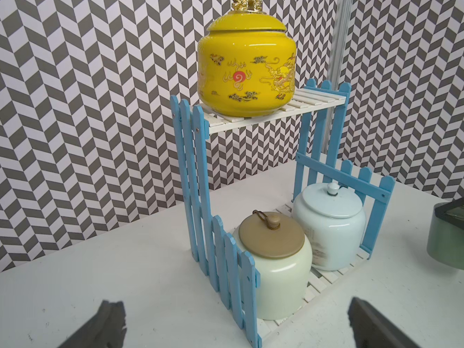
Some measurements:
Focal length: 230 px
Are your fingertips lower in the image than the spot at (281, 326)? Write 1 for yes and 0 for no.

0.

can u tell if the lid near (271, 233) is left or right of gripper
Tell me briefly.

That's right.

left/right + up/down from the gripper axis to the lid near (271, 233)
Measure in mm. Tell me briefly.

Move the gripper 73 millimetres right and 149 millimetres down.

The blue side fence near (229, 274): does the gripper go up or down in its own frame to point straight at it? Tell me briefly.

Go down.

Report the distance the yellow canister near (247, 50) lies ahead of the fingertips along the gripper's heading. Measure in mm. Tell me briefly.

221 millimetres in the pointing direction.

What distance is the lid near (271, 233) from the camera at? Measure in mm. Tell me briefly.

Approximately 353 millimetres.

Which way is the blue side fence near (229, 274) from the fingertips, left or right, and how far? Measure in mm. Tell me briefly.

Looks like 8 millimetres right.

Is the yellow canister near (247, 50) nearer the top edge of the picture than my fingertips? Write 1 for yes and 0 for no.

1.

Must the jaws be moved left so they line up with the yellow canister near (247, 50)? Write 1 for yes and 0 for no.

0

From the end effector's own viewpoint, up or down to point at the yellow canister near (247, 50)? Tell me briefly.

Up, toward the yellow canister near (247, 50).

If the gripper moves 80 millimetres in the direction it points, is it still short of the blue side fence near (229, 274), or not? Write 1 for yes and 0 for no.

1

